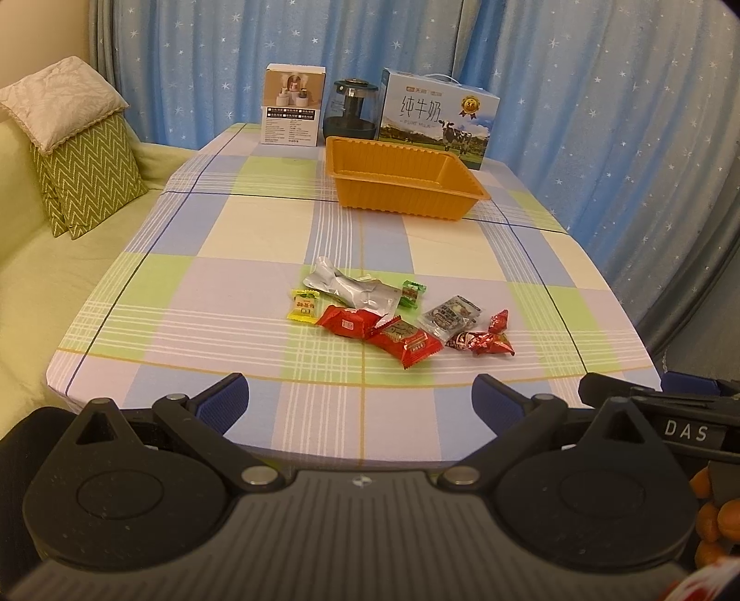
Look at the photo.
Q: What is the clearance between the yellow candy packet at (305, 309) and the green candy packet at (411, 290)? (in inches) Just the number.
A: 3.8
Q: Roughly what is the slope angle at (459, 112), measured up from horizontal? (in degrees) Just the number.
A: 87
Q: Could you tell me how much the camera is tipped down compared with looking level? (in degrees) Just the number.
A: 44
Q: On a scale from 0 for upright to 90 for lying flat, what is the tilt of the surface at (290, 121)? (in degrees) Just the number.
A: 2
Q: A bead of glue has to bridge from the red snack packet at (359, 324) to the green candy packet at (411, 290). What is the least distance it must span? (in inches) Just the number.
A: 2.0
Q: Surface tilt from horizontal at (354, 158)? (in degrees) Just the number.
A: 81
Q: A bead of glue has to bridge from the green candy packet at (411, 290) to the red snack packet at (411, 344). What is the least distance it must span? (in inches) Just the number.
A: 1.7
